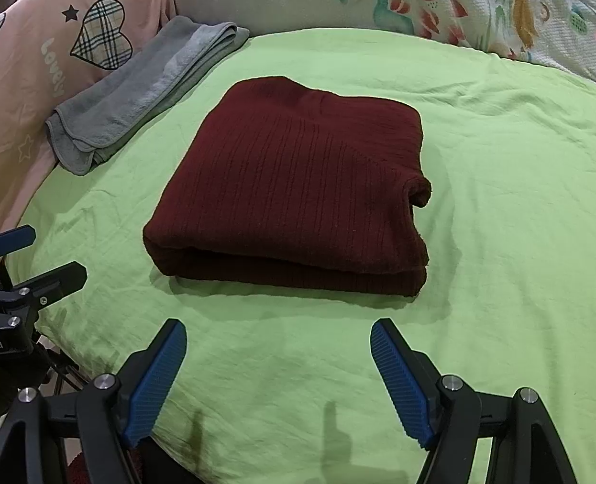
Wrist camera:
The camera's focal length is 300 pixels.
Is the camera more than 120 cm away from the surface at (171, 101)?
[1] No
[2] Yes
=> 1
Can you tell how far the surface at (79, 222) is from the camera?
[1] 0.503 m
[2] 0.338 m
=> 2
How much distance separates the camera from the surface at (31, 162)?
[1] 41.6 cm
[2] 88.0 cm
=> 1
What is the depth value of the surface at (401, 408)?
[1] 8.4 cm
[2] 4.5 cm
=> 1
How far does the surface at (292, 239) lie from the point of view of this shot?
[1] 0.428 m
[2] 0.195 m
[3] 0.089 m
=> 2
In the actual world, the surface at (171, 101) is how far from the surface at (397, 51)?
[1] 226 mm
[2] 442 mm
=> 2
